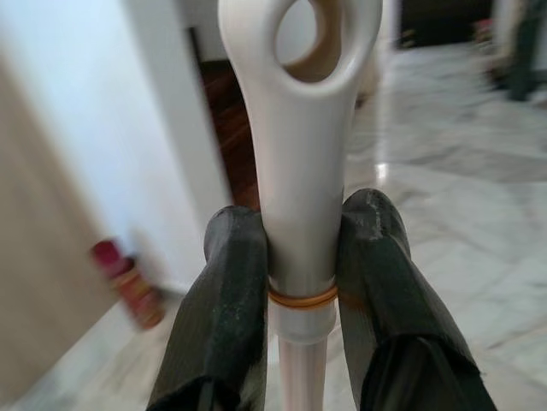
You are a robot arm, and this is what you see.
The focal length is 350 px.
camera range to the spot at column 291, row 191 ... 7.6 cm
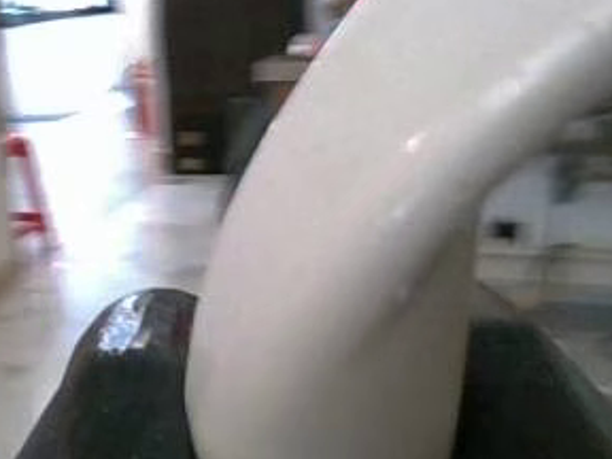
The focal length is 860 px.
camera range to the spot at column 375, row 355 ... 5.6 cm
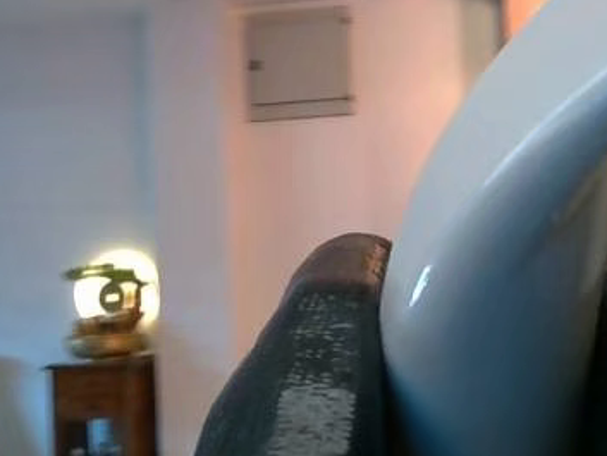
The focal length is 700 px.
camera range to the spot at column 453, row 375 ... 5.9 cm
